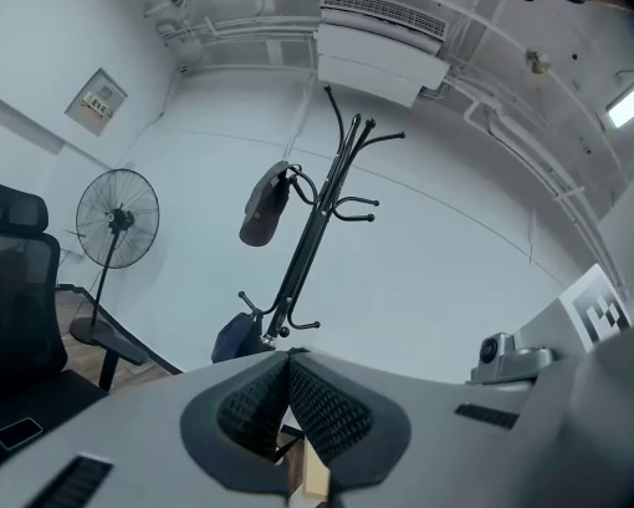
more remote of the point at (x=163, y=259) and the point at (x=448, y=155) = point at (x=448, y=155)
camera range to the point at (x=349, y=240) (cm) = 141
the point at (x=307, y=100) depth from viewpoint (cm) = 161
